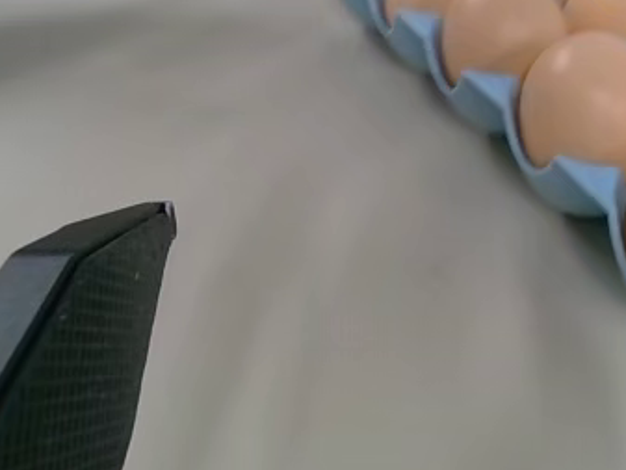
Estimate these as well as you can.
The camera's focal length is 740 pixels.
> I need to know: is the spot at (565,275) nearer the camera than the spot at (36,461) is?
Nope.
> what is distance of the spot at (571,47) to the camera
8.1 inches.
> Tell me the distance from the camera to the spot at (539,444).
6.6 inches.
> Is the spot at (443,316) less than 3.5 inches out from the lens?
Nope.
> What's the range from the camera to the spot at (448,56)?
9.5 inches.
